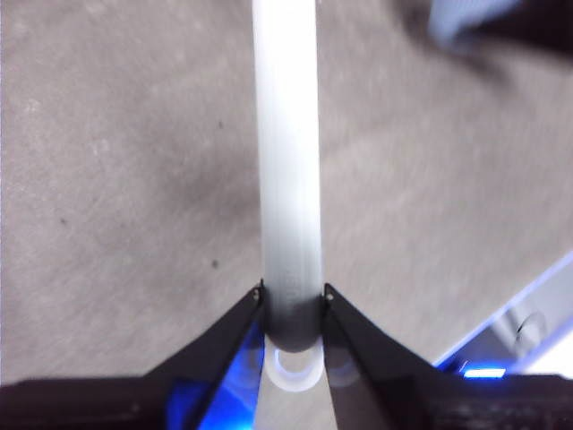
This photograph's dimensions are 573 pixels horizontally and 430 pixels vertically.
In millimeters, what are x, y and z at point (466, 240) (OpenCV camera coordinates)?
(137, 20, 323)

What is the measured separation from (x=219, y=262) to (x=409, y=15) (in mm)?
290

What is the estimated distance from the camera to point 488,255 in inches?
12.61

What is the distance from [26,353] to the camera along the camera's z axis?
28.9 centimetres

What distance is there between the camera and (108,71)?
35.8 cm

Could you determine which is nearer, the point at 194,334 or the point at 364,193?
the point at 194,334

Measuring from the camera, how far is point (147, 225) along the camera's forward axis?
31.8 centimetres

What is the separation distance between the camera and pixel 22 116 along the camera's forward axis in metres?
0.343

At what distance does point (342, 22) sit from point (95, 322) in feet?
1.088

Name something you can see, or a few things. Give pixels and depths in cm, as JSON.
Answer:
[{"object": "cup brush", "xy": [287, 161], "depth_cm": 11.2}]

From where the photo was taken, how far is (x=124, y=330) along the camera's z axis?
29.6cm

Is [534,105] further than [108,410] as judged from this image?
Yes

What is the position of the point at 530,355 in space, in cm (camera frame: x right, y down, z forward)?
(18.8, 11.1, 32.4)

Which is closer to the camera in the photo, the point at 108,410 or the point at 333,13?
the point at 108,410

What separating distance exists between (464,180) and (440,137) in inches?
1.67

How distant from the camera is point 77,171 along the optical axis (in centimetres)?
33.0

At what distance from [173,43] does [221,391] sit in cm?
35.7

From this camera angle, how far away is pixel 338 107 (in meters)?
0.355
